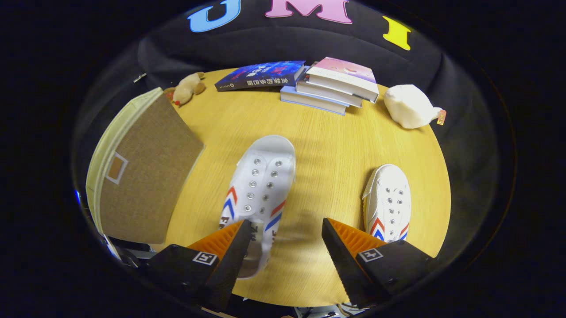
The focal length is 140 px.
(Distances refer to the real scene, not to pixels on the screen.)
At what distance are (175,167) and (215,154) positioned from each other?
3.45 inches

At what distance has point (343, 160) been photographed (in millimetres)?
249

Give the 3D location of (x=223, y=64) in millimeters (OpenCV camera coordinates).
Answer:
(-324, -594, 581)

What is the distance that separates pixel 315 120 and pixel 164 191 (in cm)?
34.0

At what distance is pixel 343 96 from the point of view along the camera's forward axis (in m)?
0.281

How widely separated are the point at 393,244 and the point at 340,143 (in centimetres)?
23.9

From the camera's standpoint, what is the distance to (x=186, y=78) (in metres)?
0.412

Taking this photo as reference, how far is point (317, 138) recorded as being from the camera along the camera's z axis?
0.921 ft

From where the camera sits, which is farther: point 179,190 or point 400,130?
point 400,130

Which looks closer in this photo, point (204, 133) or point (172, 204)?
point (172, 204)

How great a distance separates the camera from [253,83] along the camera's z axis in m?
0.352

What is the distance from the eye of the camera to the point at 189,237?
0.552 feet

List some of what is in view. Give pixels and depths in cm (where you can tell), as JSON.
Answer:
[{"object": "round wooden table", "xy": [336, 146], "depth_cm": 26.9}, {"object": "blue book", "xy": [261, 75], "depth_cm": 33.0}, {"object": "white plush toy", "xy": [409, 107]}, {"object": "storage box", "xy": [145, 172]}, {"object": "small brown plush toy", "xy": [188, 88], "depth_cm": 38.2}]

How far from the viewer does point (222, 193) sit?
8.57 inches

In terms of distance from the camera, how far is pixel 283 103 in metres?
0.348

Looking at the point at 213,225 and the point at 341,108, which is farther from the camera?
the point at 341,108

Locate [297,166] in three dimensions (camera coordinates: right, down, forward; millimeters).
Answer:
(25, 14, 246)

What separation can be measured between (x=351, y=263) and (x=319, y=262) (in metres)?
0.126
